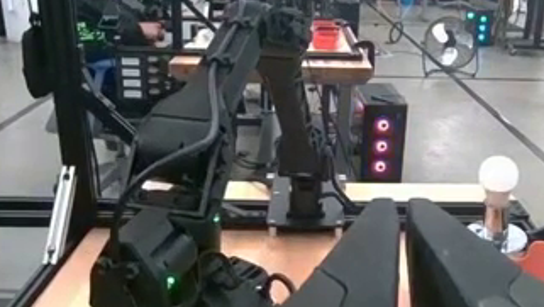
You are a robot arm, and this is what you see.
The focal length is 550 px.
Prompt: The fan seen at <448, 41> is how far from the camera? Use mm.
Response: 5483 millimetres

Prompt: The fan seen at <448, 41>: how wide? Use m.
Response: 0.570 metres

